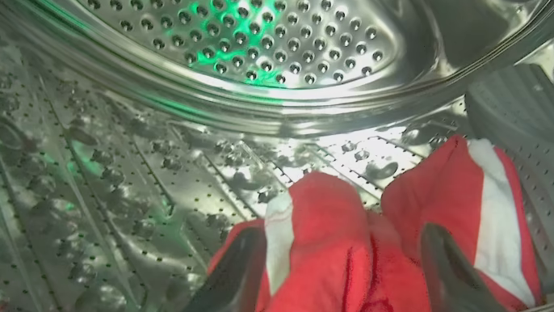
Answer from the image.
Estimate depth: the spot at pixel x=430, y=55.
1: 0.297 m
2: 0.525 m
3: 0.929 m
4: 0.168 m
1
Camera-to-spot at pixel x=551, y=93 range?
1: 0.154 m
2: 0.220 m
2
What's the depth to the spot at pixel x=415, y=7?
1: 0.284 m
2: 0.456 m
1
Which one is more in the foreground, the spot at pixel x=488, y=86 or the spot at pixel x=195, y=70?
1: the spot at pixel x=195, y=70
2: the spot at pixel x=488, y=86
2
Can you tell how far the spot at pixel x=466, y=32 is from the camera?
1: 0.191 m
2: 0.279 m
2
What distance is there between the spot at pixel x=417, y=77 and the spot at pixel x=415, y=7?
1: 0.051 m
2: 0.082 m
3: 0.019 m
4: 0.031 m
1
